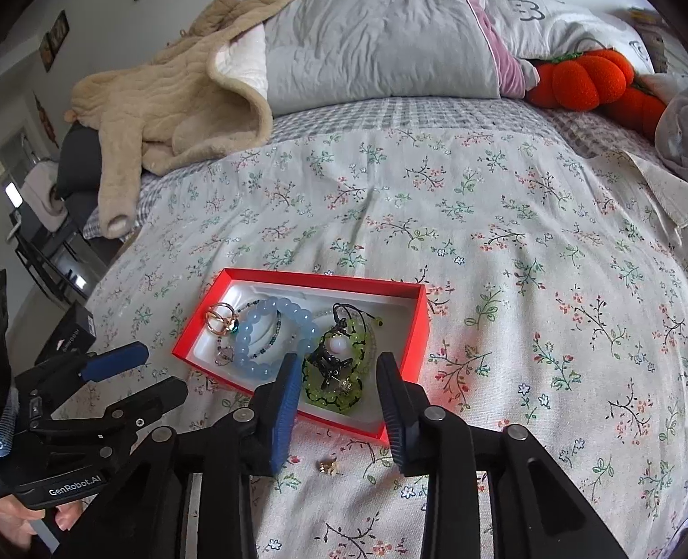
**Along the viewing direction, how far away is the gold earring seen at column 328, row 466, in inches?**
6

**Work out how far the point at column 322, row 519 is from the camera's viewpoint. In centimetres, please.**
13

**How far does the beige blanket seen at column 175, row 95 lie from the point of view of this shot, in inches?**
27

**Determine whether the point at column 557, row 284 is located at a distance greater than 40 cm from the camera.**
No

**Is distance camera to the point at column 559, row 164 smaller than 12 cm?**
No

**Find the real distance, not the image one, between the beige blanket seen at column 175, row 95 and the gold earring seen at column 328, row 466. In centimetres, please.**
109

